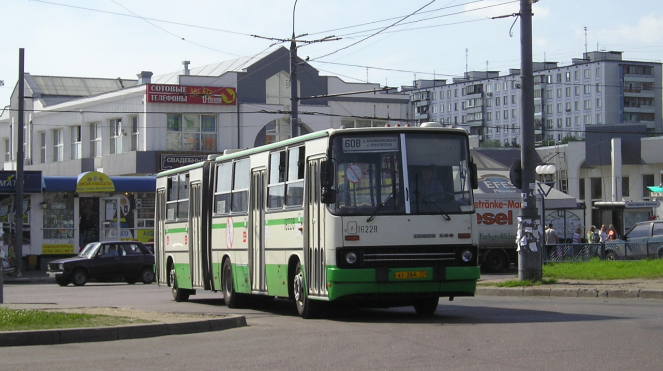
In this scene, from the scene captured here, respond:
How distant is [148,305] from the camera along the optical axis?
18797 mm

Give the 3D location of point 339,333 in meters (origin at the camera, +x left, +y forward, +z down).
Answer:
(-0.10, 11.67, 1.88)

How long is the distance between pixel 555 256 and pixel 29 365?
2052cm

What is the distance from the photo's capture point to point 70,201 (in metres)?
41.8

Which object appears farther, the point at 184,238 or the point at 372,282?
the point at 184,238

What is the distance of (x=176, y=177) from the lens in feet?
68.5

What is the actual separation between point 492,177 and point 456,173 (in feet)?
76.4

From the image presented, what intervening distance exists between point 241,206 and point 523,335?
7255 mm

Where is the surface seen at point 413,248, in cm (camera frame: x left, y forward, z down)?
(-118, 1312, 89)

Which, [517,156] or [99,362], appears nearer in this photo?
[99,362]

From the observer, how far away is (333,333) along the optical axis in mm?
11695

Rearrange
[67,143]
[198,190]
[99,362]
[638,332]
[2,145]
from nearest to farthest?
[99,362] → [638,332] → [198,190] → [67,143] → [2,145]

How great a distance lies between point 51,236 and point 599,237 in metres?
24.9

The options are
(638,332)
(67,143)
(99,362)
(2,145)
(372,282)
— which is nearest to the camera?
(99,362)

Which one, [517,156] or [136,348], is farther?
[517,156]

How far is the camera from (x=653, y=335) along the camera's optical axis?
10703 mm

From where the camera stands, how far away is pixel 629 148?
63000 mm

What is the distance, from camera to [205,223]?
61.8 ft

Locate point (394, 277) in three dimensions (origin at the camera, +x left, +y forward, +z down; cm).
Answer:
(-89, 1294, 130)

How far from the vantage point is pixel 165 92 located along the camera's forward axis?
2058 inches

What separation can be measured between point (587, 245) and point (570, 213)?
819 inches

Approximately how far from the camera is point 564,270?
22.6 meters

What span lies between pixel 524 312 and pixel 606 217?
36713mm
